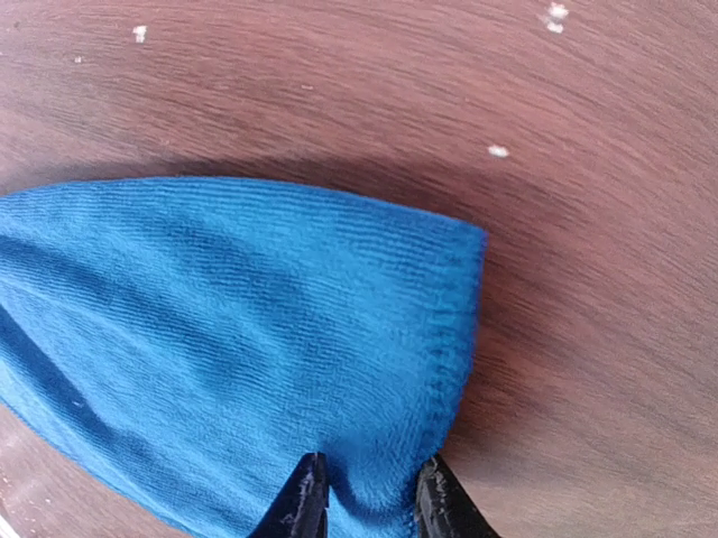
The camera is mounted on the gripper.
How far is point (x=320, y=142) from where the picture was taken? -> 82 mm
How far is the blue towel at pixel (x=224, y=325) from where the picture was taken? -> 89 mm
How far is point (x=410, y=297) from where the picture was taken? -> 77 mm
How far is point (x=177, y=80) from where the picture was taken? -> 86 mm
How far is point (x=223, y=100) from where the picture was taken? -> 84 mm
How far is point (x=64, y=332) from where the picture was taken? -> 109 mm
